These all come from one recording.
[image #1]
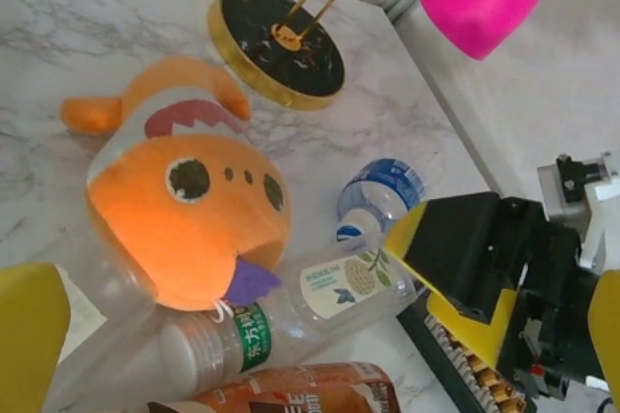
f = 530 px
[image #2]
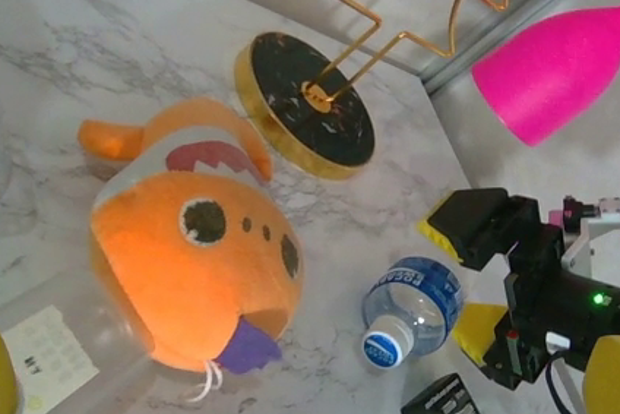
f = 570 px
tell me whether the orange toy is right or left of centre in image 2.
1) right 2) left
2
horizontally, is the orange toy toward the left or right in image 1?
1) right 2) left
2
